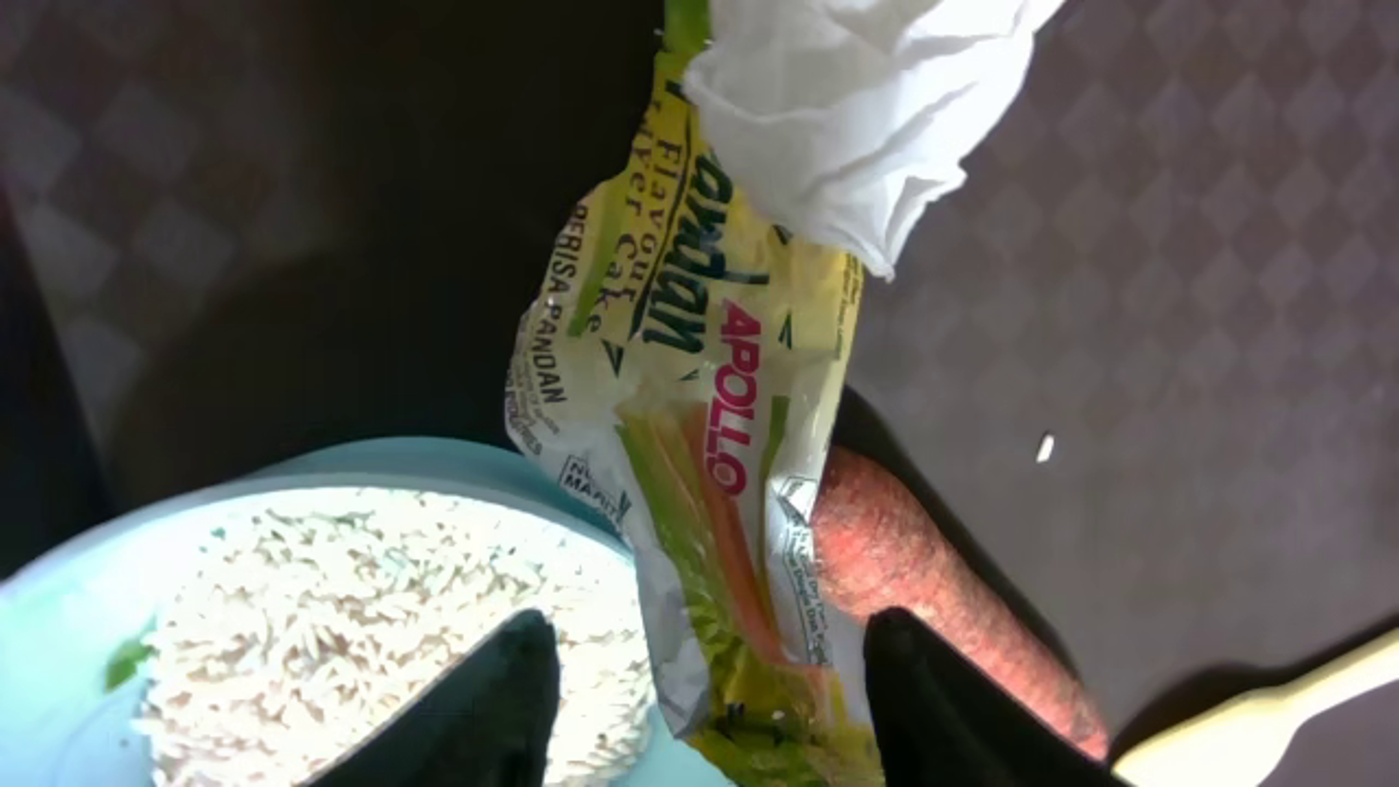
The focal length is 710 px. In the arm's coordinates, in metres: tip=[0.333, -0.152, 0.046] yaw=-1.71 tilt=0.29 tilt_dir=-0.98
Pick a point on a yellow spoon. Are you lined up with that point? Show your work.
Yellow spoon: at (1220, 750)
Spot straight below the gripper: (696, 647)
Error right in the picture ≈ 0.154 m
Error up in the picture ≈ -0.083 m
Picture right, in the arm's axes = (cos(yaw), sin(yaw)) = (cos(-1.71), sin(-1.71)) = (-0.139, -0.990)
Picture up, in the arm's axes = (-sin(yaw), cos(yaw)) = (0.990, -0.139)
Move = error right × picture right + error up × picture up = 0.154 × (-0.139, -0.990) + (-0.083) × (0.990, -0.139) = (-0.104, -0.141) m
Goal = tip + move = (0.333, -0.152) + (-0.104, -0.141) = (0.229, -0.293) m
Distance to move = √((-0.104)² + (-0.141)²) = 0.175 m
Lined up (within 0.02 m)? 0.175 ≥ 0.02, so no
